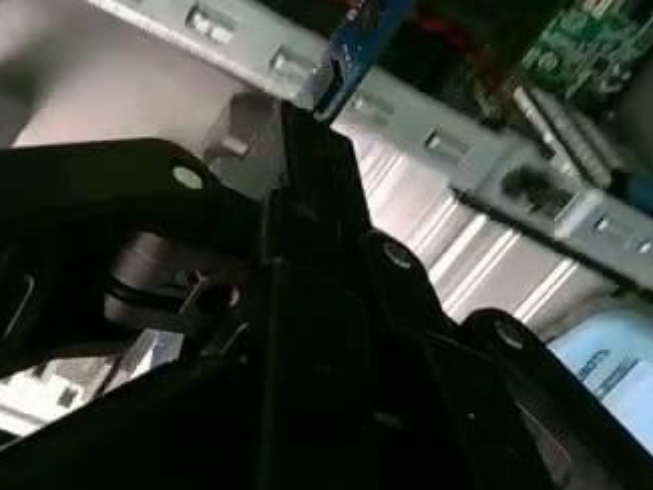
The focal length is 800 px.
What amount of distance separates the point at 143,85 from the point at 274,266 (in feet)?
0.94

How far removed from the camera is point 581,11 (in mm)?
346

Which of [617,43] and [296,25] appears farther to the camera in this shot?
[617,43]

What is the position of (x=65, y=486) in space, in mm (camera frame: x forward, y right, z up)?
(66, -22, -21)

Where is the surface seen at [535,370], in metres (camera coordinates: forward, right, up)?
(0.121, 0.030, -0.018)

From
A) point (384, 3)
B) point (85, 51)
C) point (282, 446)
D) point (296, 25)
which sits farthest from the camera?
point (85, 51)

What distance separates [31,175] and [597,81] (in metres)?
0.32

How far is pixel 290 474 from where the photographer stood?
0.07 meters

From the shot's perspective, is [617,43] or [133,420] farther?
[617,43]

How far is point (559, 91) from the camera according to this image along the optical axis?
36.8cm

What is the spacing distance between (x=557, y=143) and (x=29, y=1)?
0.23 meters

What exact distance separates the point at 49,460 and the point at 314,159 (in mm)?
85

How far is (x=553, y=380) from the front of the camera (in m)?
0.12

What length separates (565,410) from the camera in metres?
0.12

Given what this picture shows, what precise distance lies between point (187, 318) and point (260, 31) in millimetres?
92

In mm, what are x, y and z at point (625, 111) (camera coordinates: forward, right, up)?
(361, 130, 59)

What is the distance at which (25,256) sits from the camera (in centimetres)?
9.0

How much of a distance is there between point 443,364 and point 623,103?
0.983ft

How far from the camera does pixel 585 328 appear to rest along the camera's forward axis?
430 mm

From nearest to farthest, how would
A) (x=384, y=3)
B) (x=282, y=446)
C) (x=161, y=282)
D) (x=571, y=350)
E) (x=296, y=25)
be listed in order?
(x=282, y=446) < (x=161, y=282) < (x=384, y=3) < (x=296, y=25) < (x=571, y=350)

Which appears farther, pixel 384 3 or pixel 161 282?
pixel 384 3

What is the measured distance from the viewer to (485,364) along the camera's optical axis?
104 mm

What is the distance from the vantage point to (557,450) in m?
0.11
